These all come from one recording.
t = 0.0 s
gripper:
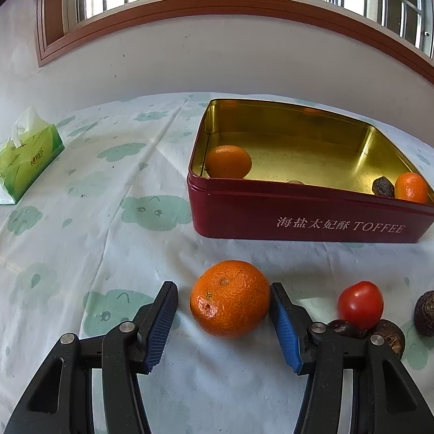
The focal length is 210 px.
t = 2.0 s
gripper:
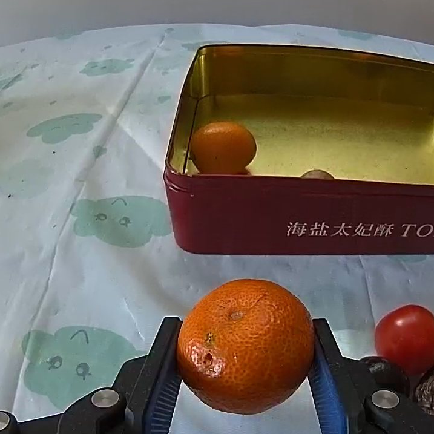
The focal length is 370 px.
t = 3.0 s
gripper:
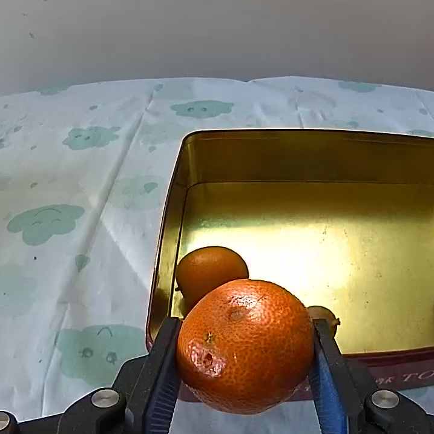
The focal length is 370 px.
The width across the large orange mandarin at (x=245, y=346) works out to 0.039 m.
